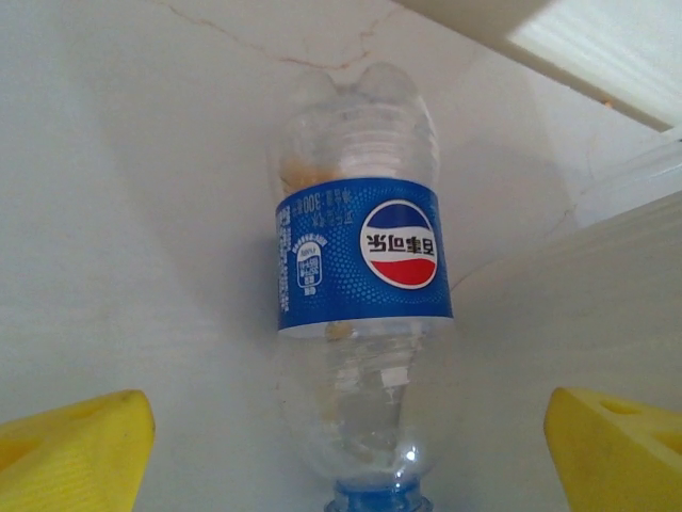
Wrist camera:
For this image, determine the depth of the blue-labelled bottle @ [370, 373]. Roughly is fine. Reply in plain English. The camera is 117 mm from the blue-labelled bottle @ [370, 373].
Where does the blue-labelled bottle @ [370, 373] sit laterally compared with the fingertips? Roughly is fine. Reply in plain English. 6 mm right, roughly.
